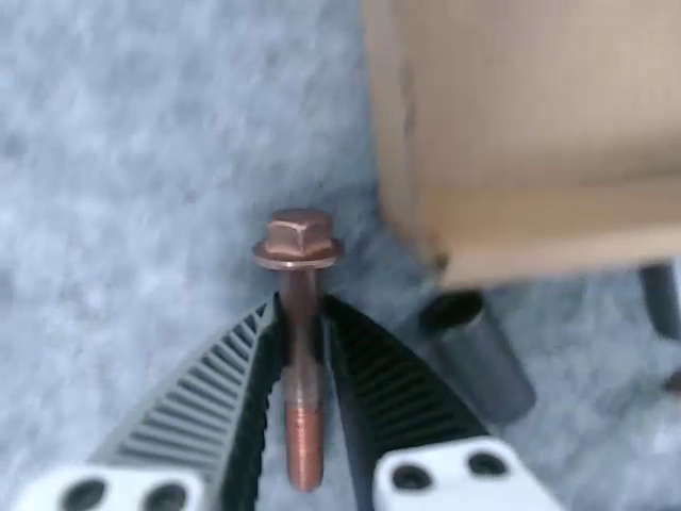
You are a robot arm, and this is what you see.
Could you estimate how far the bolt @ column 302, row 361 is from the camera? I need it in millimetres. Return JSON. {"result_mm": 118}
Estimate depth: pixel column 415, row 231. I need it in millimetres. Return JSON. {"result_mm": 97}
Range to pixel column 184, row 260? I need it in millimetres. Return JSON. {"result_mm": 120}
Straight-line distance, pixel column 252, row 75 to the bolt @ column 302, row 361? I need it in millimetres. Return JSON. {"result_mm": 68}
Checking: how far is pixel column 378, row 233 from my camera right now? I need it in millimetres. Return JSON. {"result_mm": 122}
